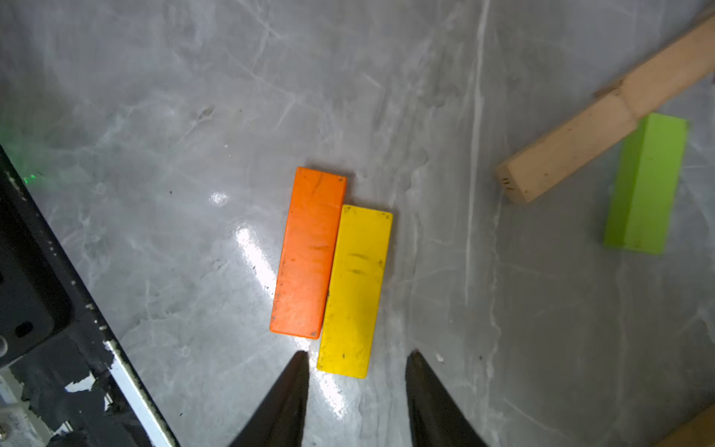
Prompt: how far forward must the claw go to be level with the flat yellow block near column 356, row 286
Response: About 4.9 cm.

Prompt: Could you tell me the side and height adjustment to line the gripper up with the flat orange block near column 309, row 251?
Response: Left by 2.7 cm, up by 1.1 cm.

